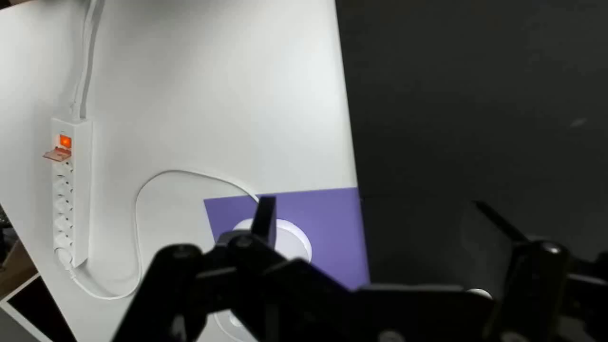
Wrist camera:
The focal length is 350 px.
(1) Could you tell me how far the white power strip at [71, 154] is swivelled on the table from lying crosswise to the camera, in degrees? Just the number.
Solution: 75
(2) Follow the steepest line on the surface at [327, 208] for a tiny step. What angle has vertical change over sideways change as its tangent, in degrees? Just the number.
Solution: 1
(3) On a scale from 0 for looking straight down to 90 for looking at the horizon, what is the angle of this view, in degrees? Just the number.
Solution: 23
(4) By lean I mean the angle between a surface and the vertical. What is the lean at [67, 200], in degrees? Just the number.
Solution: 84
